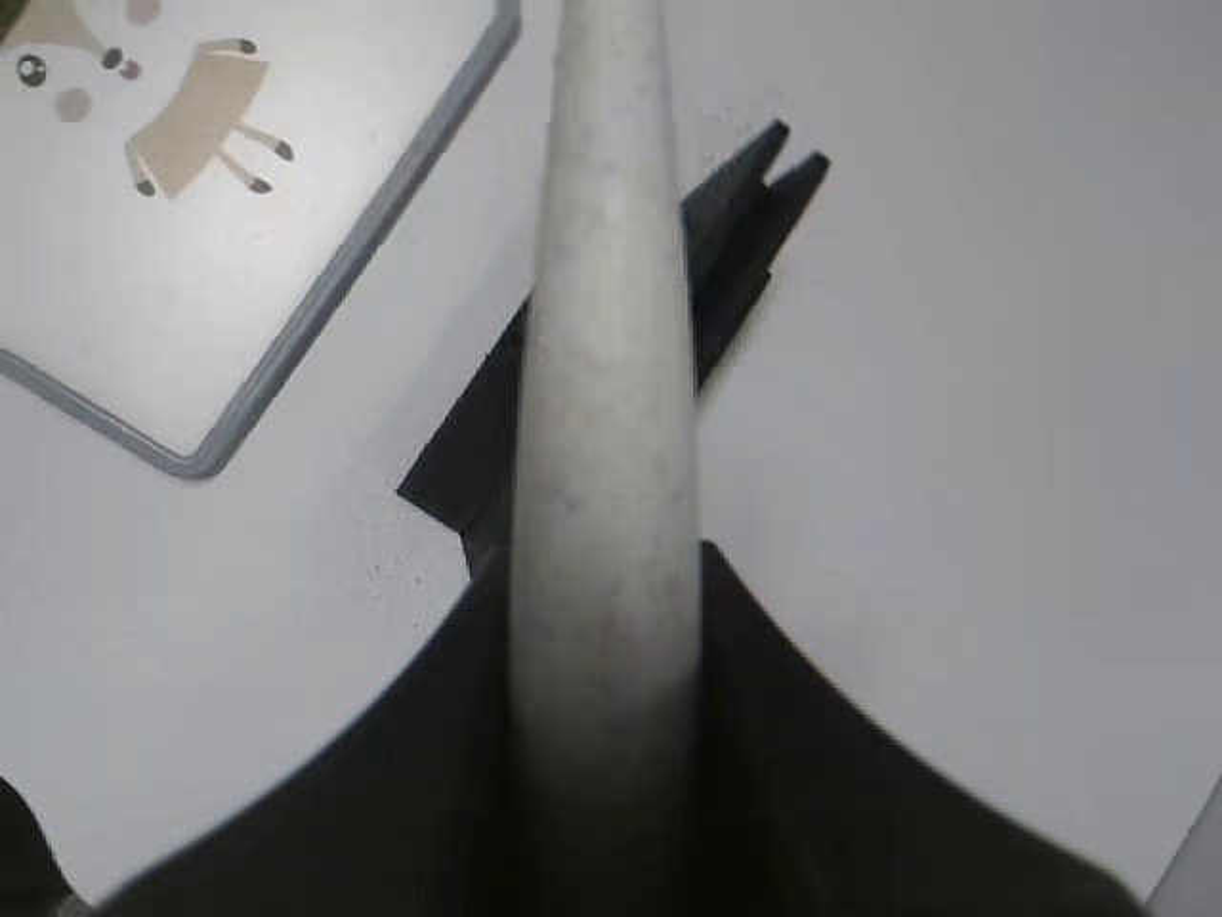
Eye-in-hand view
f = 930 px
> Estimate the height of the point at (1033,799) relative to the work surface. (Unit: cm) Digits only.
0.0
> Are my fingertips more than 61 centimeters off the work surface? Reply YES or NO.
NO
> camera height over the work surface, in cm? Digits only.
36.5
